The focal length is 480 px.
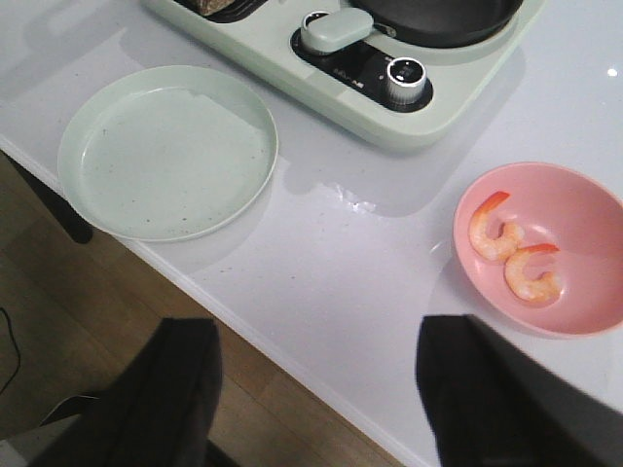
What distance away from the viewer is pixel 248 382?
1084mm

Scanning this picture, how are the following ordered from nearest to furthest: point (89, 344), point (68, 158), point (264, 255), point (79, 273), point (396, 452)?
point (396, 452), point (264, 255), point (68, 158), point (89, 344), point (79, 273)

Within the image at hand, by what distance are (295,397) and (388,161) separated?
0.779 meters

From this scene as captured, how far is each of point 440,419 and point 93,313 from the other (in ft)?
4.128

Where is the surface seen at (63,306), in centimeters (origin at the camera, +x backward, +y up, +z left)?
(-121.7, -21.3, 61.7)

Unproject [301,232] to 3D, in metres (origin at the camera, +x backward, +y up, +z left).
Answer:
(-0.401, -0.008, 0.006)

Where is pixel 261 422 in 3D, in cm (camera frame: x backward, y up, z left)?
(-104.4, -43.4, 10.2)

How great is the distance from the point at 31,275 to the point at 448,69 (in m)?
1.224

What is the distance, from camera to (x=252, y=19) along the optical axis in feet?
1.428

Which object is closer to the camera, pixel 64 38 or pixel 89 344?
pixel 64 38

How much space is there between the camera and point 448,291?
0.381 meters

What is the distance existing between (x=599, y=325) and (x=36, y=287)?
128.7 centimetres

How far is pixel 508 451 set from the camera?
7.4cm

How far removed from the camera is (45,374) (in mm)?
1140

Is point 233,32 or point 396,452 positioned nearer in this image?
point 396,452

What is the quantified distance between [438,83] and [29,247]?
1250 mm

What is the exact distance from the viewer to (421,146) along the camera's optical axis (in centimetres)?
39.4

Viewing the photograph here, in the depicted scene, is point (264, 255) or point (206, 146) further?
point (206, 146)

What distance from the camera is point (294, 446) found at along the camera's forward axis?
1.022 meters

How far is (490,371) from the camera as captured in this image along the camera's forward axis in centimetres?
9.1

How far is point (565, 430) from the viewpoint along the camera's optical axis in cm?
7.0

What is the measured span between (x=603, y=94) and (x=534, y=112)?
0.251ft

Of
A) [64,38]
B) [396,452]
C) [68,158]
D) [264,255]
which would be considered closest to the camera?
[396,452]
